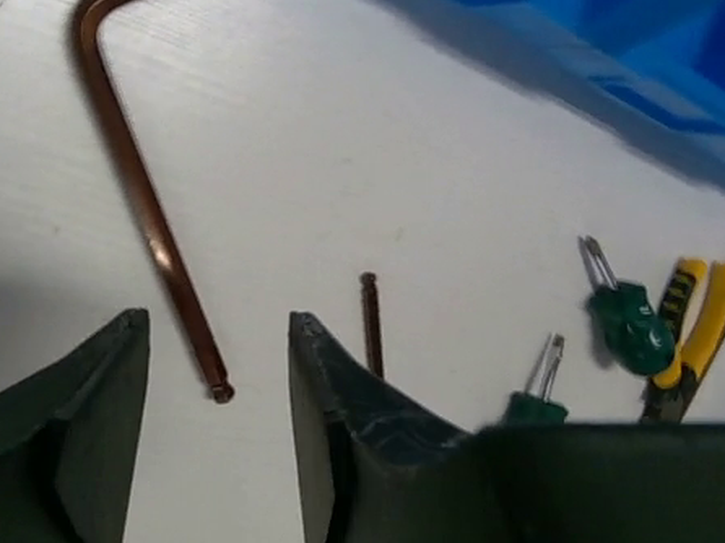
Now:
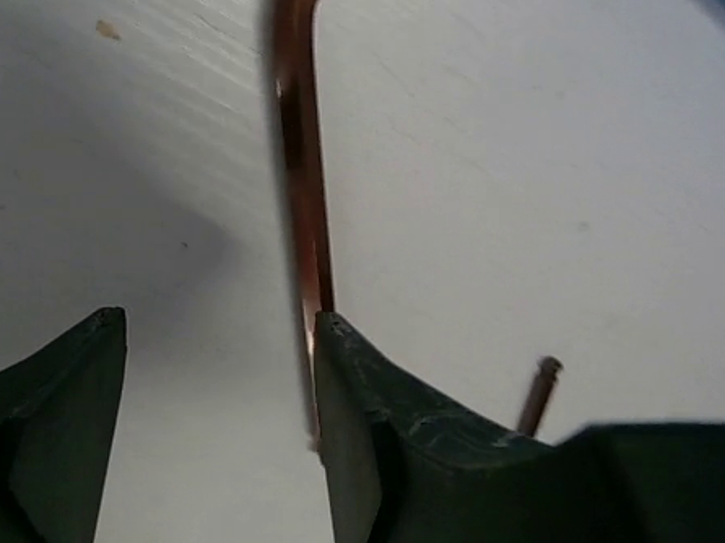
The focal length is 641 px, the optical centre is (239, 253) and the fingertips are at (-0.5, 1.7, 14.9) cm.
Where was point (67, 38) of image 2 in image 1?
out of view
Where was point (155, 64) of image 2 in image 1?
[0, 96]
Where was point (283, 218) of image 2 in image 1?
[125, 195]
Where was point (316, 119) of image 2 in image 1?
[124, 113]
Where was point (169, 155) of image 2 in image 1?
[27, 162]
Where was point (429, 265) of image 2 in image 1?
[245, 213]
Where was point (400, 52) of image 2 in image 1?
[169, 57]
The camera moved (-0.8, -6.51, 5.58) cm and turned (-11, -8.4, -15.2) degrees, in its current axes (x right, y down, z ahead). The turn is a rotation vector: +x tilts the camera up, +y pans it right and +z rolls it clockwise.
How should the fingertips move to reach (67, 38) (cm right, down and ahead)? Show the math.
Match in image 1: out of view, so can't triangulate
Depth by eye ≈ 15.0 cm
Right of the camera = (x − centre x) × depth ÷ focal length = (67 − 239) × 15.0 ÷ 641 = -4.0 cm
Down from the camera = (y − centre y) × depth ÷ focal length = (38 − 253) × 15.0 ÷ 641 = -5.0 cm
Offset = (right, down, depth) − fingertips = (-4.0, -5.0, 15.0) − (-0.5, 1.7, 14.9) = (-3.5, -6.7, 0.1) cm
If I closed now, would that point be between the fingertips? no
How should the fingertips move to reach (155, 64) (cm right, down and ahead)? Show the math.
Match in image 1: (0, 96)
Lens distortion: small
Without the rotation = (0, 96) rotated by (11, 8.4, 15.2) degrees = (155, -81)
Parallax in y = -81 − 64 = -145 px
Pixels from centre = -81 − 253 = -334 px
Depth = (focal length × move down − pixels from centre × move ahead) ÷ parallax = (641 × (-6.51) − (-334) × 5.58) ÷ (-145) = (-4172.91 − (-1863.72)) ÷ (-145) = -2309.19 ÷ (-145) = 15.9 cm
Right of the camera = (x − centre x) × depth ÷ focal length = (155 − 239) × 15.9 ÷ 641 = -2.1 cm
Down from the camera = (y − centre y) × depth ÷ focal length = (64 − 253) × 15.9 ÷ 641 = -4.7 cm
Offset = (right, down, depth) − fingertips = (-2.1, -4.7, 15.9) − (-0.5, 1.7, 14.9) = (-1.6, -6.4, 1.0) cm
If I closed now, would that point be between the fingertips? no
